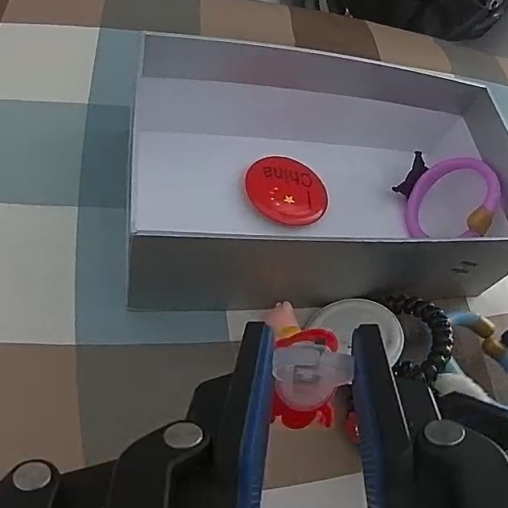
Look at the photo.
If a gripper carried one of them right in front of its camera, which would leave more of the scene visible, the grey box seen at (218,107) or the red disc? the red disc
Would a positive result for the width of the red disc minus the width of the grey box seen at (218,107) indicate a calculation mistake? yes
